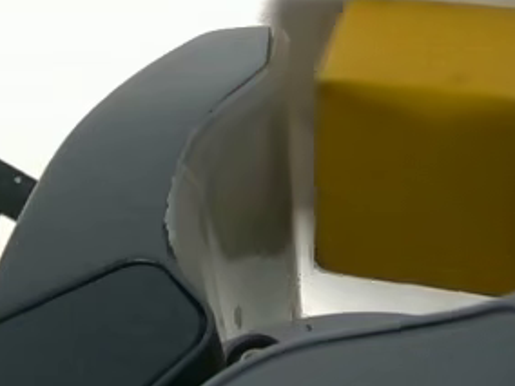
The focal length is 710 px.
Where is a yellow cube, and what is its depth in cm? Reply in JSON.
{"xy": [439, 140], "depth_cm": 11.3}
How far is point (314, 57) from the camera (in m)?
0.157
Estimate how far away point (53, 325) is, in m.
0.070
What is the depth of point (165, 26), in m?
0.161
